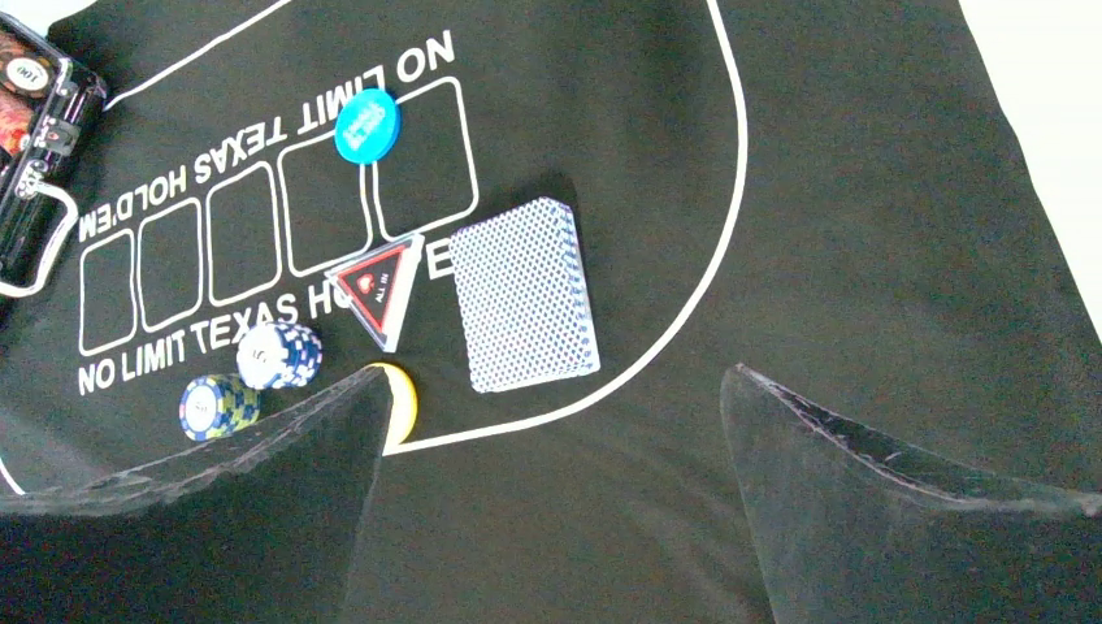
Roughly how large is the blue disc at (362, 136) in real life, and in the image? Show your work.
Real size ≈ 5.1 cm
Edges: (350, 162), (385, 91)
Size in pixels = √((385 − 350)² + (162 − 91)²) = 79 px
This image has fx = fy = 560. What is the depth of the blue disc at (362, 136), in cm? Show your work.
Depth = focal length × real size ÷ size in pixels = 560 × 5.1 ÷ 79 = 36.2 cm
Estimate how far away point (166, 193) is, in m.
0.442
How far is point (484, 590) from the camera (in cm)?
29.3
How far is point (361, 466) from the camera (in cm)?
12.9
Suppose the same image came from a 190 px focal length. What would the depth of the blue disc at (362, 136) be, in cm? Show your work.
Depth = focal length × real size ÷ size in pixels = 190 × 5.1 ÷ 79 = 12.3 cm
